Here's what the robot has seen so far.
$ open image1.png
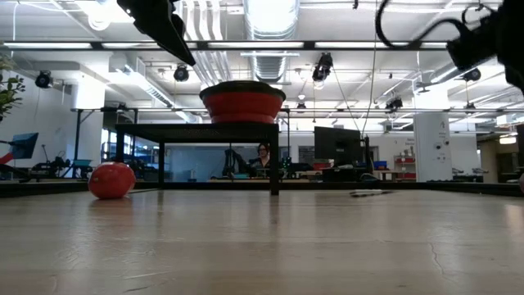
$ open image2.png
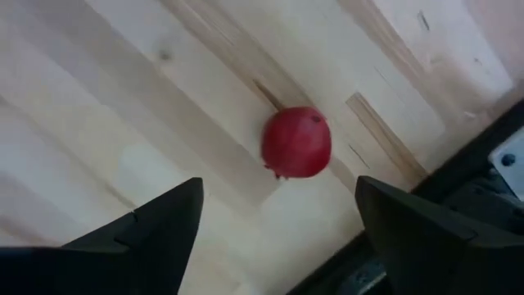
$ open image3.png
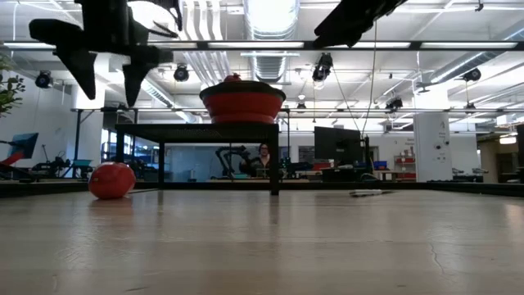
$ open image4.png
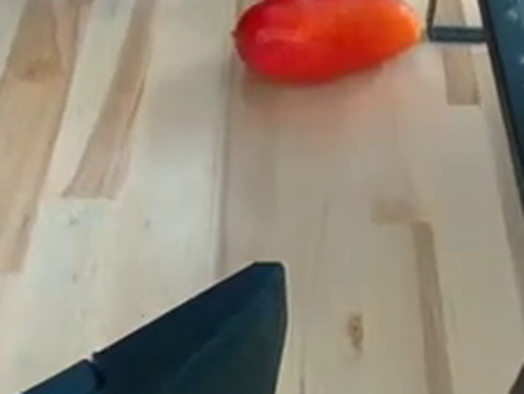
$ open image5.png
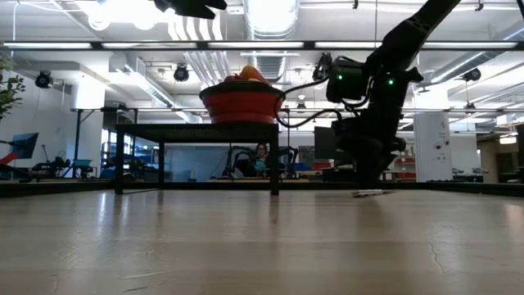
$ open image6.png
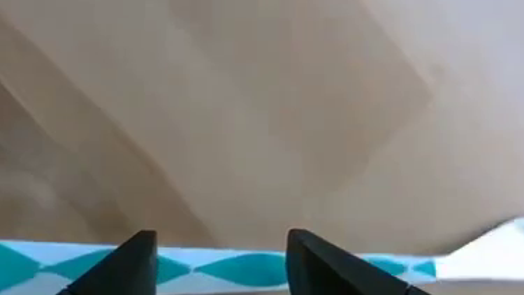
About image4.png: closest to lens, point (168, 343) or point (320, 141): Point (168, 343).
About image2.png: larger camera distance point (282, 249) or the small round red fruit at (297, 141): Point (282, 249).
